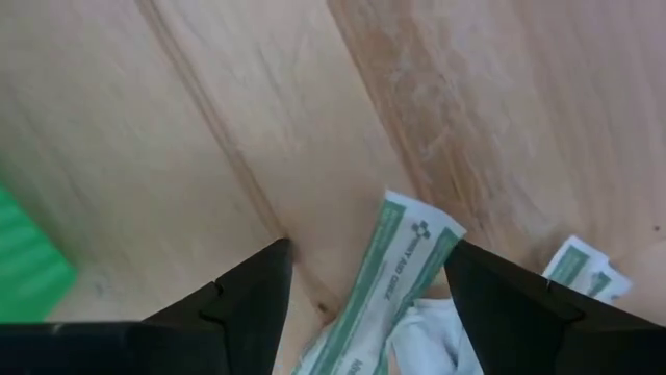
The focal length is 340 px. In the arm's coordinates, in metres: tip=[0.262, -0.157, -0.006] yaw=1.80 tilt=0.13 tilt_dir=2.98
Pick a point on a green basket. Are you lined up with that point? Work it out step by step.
Green basket: at (37, 275)
Spot straight below the gripper: (366, 249)
Gap right in the image: about -0.095 m
Gap up in the image: about -0.001 m
Image right, in the arm's axes = (cos(yaw), sin(yaw)) = (cos(1.80), sin(1.80)) = (-0.227, 0.974)
Image up, in the arm's axes = (-sin(yaw), cos(yaw)) = (-0.974, -0.227)
Move = gap right * image right + gap up * image up = -0.095 * (-0.227, 0.974) + (-0.001) * (-0.974, -0.227) = (0.023, -0.092) m
New position = tip + move = (0.262, -0.157) + (0.023, -0.092) = (0.285, -0.249) m
Distance to move = sqrt(0.023^2 + (-0.092)^2) = 0.095 m
Lined up (within 0.02 m)? 0.095 >= 0.02, so no
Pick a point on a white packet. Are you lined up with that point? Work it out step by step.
White packet: at (417, 234)
Spot straight below the gripper: (366, 249)
Gap right in the image: about 0.013 m
Gap up in the image: about 0.010 m
Image right, in the arm's axes = (cos(yaw), sin(yaw)) = (cos(1.80), sin(1.80)) = (-0.227, 0.974)
Image up, in the arm's axes = (-sin(yaw), cos(yaw)) = (-0.974, -0.227)
Move = gap right * image right + gap up * image up = 0.013 * (-0.227, 0.974) + 0.010 * (-0.974, -0.227) = (-0.013, 0.010) m
New position = tip + move = (0.262, -0.157) + (-0.013, 0.010) = (0.249, -0.147) m
Distance to move = sqrt((-0.013)^2 + 0.010^2) = 0.016 m
Lined up (within 0.02 m)? 0.016 < 0.02, so yes
